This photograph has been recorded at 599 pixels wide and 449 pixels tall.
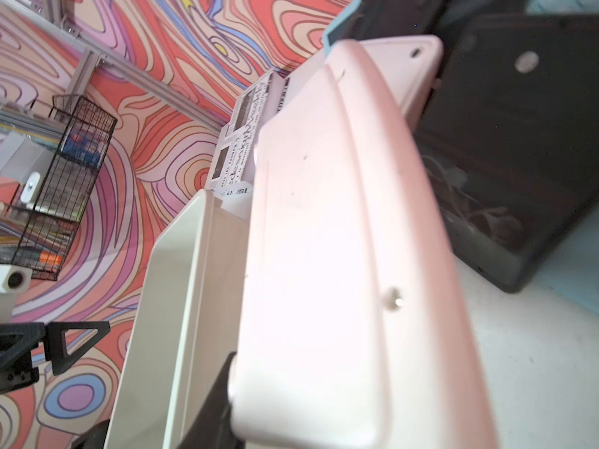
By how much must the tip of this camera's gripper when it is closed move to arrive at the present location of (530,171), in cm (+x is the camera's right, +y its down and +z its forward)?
(13.7, -7.9, 5.6)

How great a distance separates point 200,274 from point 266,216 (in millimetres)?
225

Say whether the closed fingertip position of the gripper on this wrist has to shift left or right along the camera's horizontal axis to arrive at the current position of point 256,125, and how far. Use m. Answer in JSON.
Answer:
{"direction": "left", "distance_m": 0.086}

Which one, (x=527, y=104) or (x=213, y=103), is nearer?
(x=527, y=104)

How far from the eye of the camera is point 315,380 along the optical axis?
0.055 m

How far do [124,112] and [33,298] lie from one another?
498 mm

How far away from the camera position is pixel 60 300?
0.593 m

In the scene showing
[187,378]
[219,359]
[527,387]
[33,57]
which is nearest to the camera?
[527,387]

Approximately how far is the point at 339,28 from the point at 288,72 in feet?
0.757

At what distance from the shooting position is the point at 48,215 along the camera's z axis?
484 millimetres

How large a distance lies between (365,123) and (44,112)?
33.42 inches

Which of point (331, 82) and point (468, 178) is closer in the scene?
point (331, 82)

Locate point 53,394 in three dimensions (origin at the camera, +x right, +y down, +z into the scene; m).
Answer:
(-0.594, 0.384, 0.576)

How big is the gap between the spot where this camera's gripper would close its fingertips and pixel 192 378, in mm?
187

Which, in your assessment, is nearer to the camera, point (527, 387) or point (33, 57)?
point (527, 387)

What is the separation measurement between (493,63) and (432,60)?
0.052 meters

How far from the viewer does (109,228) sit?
663 millimetres

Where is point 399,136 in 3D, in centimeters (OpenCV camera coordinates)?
(2.4, -2.0, 6.1)

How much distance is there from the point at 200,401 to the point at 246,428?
0.711ft

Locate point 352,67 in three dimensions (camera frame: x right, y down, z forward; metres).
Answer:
(0.016, -0.046, 0.080)

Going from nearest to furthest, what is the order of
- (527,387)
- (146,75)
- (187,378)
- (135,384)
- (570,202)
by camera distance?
1. (570,202)
2. (527,387)
3. (187,378)
4. (135,384)
5. (146,75)

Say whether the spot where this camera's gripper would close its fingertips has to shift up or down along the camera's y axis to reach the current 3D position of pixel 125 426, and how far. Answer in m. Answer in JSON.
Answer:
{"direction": "down", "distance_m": 0.202}

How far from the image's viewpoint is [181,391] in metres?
0.220

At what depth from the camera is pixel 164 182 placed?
75.7 centimetres

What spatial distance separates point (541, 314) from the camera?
174mm

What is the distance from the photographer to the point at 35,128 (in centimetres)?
47.5

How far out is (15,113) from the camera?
461 millimetres
